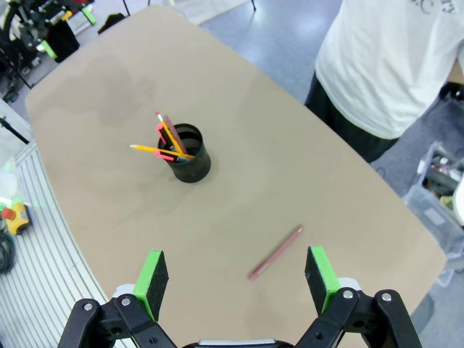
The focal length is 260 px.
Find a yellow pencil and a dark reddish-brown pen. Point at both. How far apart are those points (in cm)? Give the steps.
Yellow pencil: at (187, 156), depth ≈ 49.1 cm
Dark reddish-brown pen: at (254, 275), depth ≈ 45.7 cm
Gap in the image plane ≈ 25.0 cm
Depth gap = 49.1 − 45.7 = 3.4 cm
Distance = √(gap in the image plane² + depth gap²) = √(25.0² + 3.4²) = 25.2 cm
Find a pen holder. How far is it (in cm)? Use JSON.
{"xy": [189, 170], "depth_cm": 48.3}
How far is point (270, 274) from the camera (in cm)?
46.1
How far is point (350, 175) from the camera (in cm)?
51.5
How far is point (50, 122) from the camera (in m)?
0.632
